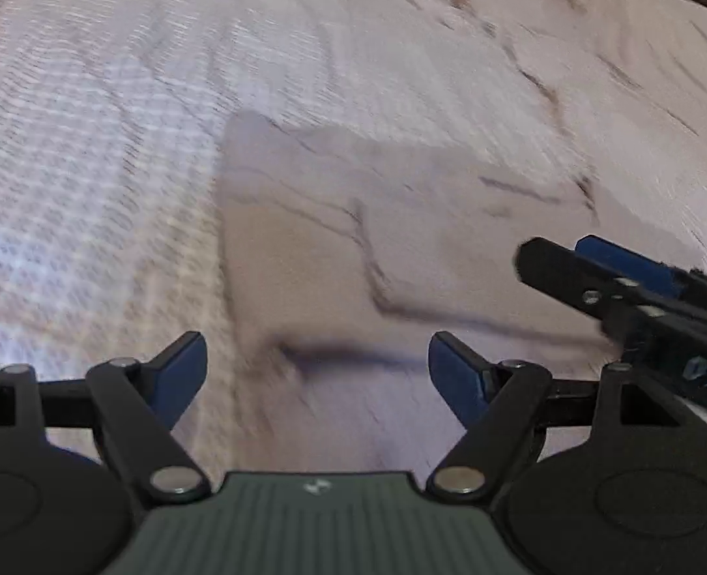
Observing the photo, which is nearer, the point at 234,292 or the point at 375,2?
the point at 234,292

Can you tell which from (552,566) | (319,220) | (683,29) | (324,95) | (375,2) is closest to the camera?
(552,566)

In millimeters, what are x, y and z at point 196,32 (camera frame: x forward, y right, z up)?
(371, -139, 225)

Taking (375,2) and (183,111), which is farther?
(375,2)

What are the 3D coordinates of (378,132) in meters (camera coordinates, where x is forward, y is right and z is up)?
(0.382, 0.022, 0.126)

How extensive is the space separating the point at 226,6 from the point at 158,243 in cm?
34.6

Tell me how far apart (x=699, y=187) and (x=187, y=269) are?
71.1cm

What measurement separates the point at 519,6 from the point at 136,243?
3.806ft

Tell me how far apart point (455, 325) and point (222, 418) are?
0.430 feet

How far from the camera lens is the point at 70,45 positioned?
28.2 cm

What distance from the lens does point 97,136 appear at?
241 mm

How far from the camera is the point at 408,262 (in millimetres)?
271

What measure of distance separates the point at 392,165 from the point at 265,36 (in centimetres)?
21.3

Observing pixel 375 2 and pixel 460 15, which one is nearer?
pixel 375 2

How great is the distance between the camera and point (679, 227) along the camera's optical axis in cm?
52.8

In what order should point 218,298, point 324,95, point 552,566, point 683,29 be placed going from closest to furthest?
1. point 552,566
2. point 218,298
3. point 324,95
4. point 683,29

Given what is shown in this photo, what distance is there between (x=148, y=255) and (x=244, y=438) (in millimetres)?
97

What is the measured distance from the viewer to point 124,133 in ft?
0.83

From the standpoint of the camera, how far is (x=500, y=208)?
0.36 meters

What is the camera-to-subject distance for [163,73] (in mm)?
309

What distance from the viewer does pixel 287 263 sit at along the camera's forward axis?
0.23 metres

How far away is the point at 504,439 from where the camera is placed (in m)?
0.07

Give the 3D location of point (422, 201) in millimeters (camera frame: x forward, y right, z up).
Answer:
(317, 46, 57)
